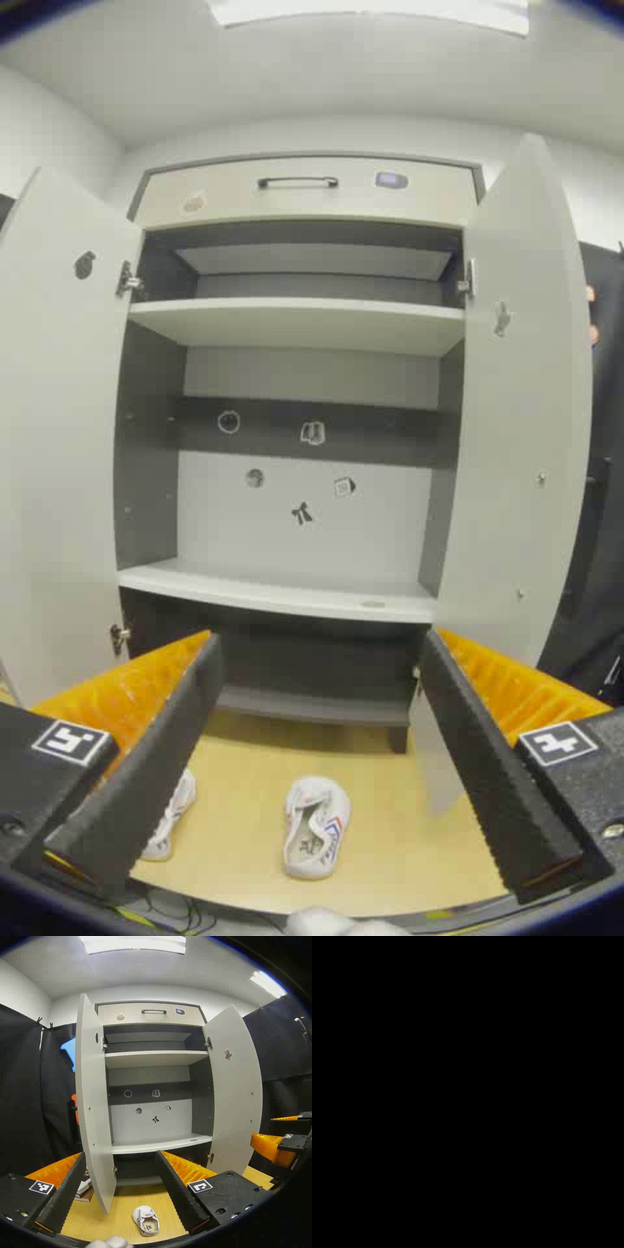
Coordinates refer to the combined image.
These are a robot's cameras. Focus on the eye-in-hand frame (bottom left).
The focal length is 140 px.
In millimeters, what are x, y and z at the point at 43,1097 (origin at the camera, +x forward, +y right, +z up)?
(736, -773, -42)

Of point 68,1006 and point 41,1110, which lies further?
point 68,1006

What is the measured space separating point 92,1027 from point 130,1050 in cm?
40.6

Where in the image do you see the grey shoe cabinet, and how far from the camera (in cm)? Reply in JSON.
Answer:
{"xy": [155, 1061], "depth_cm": 66.3}

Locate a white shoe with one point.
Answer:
[146, 1220]

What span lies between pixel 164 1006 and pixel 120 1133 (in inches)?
30.56

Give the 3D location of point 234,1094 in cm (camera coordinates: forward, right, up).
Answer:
(44.7, 28.8, -0.7)

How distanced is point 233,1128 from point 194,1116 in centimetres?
34.0

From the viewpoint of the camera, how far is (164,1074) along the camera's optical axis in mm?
795

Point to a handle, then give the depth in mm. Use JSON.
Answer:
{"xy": [153, 1012], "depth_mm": 504}

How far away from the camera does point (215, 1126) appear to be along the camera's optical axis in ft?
1.82

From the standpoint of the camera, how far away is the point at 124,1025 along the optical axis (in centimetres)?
49.5

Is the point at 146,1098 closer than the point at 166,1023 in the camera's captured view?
No

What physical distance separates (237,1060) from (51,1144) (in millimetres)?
1226

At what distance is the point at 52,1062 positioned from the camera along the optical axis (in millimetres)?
787

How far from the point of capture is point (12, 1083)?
48.2 cm

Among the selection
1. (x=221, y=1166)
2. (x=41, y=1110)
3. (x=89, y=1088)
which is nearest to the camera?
(x=89, y=1088)

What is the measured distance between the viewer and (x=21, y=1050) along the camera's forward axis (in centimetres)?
53.9

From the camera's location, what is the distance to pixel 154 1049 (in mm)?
750

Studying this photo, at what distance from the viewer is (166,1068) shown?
2.622 ft

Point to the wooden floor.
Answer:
(111,1218)
